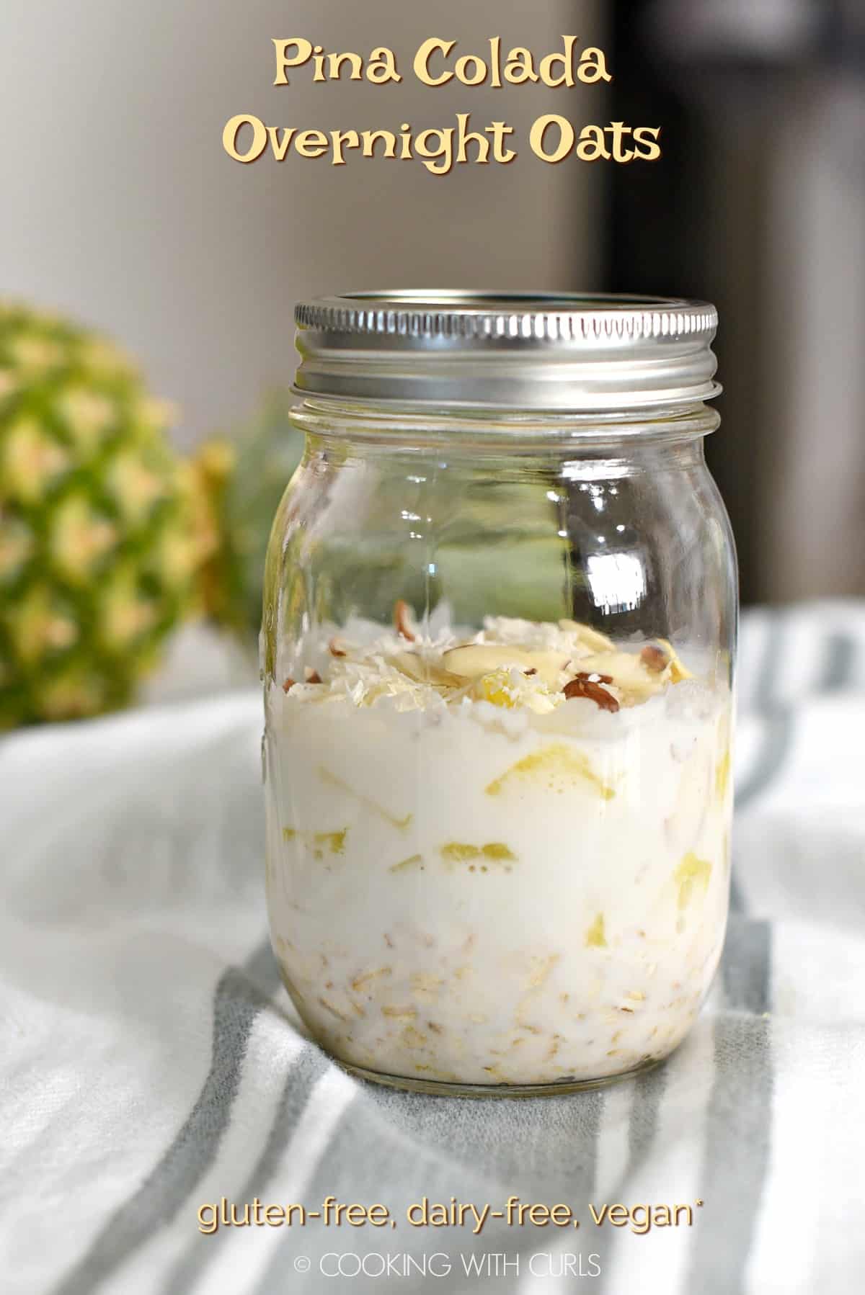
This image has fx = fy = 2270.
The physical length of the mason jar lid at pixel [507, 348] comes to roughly 0.068 m.
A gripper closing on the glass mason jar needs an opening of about 0.078 m.
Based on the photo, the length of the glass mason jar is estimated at 0.133 m.
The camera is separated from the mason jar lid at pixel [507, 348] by 0.363 m.
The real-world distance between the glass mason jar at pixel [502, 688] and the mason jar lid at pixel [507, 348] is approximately 0.056 m.
